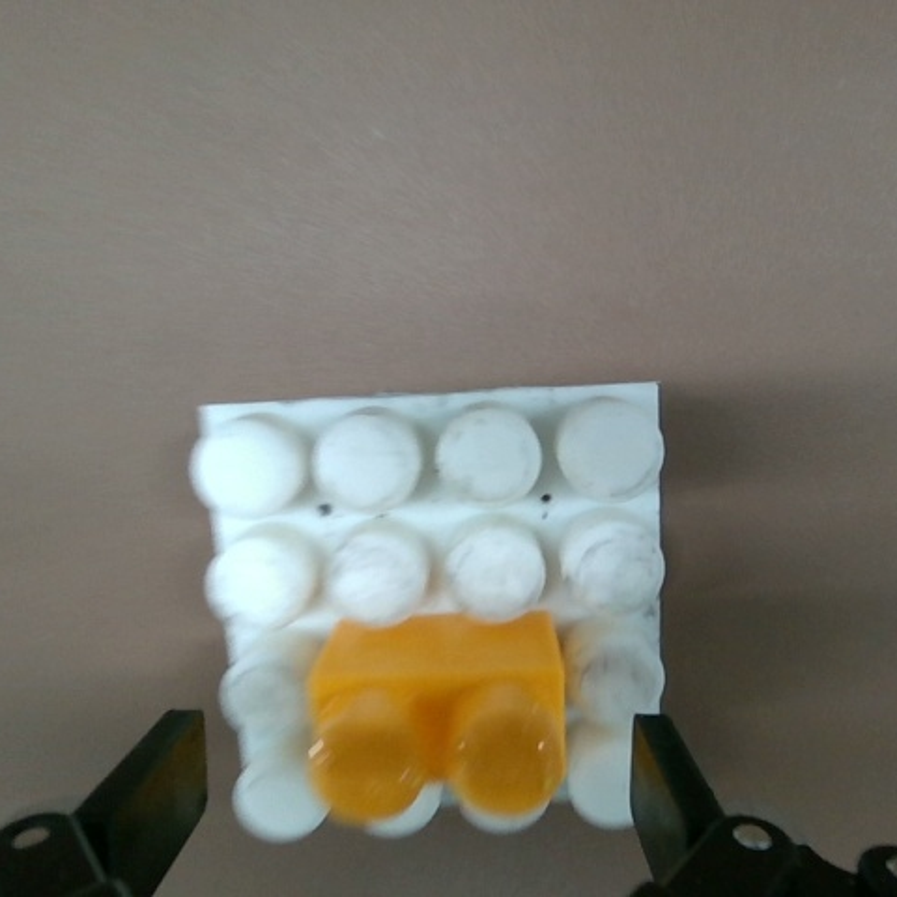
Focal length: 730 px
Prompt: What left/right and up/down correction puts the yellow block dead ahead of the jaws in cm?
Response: To face the yellow block head-on, the hand should translate 0.6 cm right and 0.2 cm up.

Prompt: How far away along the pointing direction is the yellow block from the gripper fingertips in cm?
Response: To be level with the yellow block, the gripper must still advance 1.5 cm.

